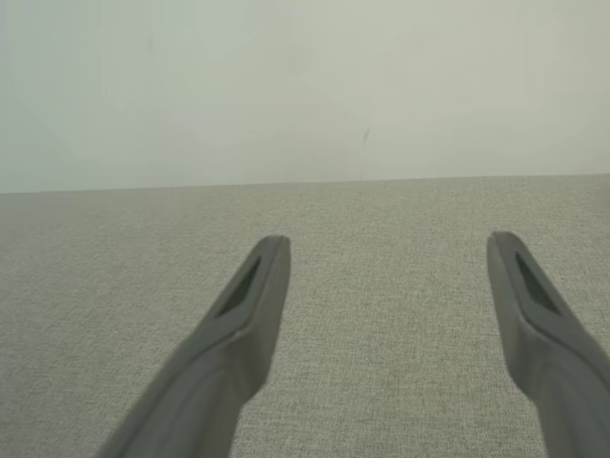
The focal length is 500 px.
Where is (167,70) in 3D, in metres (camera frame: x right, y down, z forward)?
(-0.174, -0.208, 0.697)

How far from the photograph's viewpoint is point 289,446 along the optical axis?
0.228 meters

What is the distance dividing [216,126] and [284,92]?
0.112 metres

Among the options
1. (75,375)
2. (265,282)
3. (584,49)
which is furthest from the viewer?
(584,49)

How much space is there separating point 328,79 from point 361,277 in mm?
380

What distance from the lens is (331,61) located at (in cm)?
62.3

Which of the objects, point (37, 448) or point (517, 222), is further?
point (517, 222)

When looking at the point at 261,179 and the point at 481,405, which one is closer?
the point at 481,405

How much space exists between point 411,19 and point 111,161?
0.479 metres

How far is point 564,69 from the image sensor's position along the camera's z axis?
538 mm

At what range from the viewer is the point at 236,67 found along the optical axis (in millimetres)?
665

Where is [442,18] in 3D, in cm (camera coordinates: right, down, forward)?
(16.0, -24.7, 56.0)

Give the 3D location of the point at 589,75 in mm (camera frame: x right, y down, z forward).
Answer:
(334, -184, 532)

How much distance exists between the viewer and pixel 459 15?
552 millimetres

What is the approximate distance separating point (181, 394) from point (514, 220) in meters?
0.336

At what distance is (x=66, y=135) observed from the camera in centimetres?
79.1

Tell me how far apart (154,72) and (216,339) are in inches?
26.76

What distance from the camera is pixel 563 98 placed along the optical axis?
552 millimetres

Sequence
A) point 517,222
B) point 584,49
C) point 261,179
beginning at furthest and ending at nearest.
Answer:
point 261,179, point 584,49, point 517,222

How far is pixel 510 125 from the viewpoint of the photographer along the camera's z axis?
1.920 ft

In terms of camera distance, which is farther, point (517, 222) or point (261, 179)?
point (261, 179)

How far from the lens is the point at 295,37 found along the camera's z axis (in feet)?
2.050

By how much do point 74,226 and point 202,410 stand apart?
1.480ft
